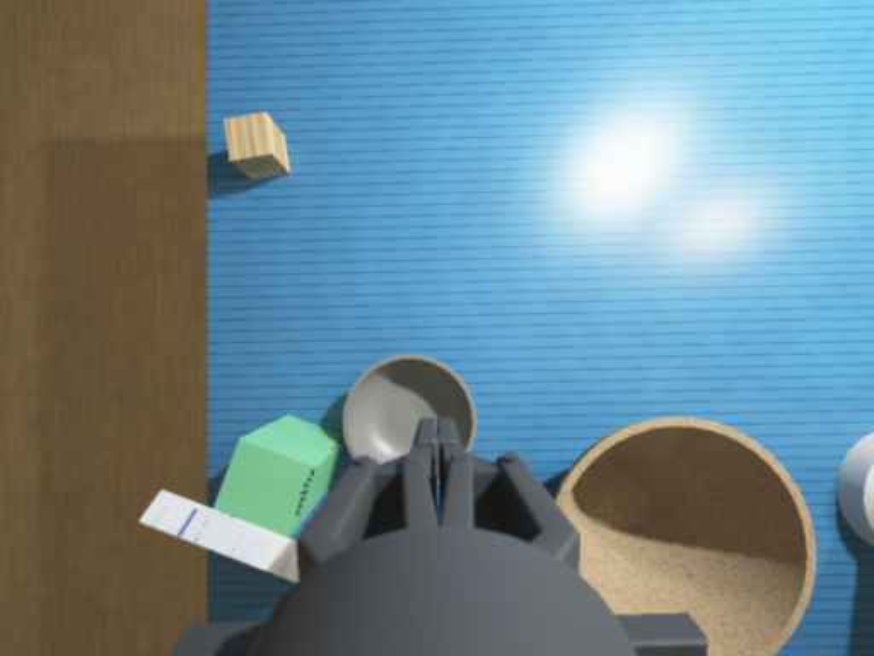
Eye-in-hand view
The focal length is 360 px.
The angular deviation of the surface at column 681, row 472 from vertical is 32 degrees.
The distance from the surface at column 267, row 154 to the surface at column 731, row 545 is 39 centimeters.
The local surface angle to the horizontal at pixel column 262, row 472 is 0 degrees.
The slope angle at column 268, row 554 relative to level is 34 degrees.
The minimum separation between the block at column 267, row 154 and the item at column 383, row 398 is 16 centimeters.
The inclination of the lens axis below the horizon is 88 degrees.
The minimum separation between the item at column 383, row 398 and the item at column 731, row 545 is 6 centimeters.
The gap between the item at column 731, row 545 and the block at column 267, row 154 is 27 centimeters.
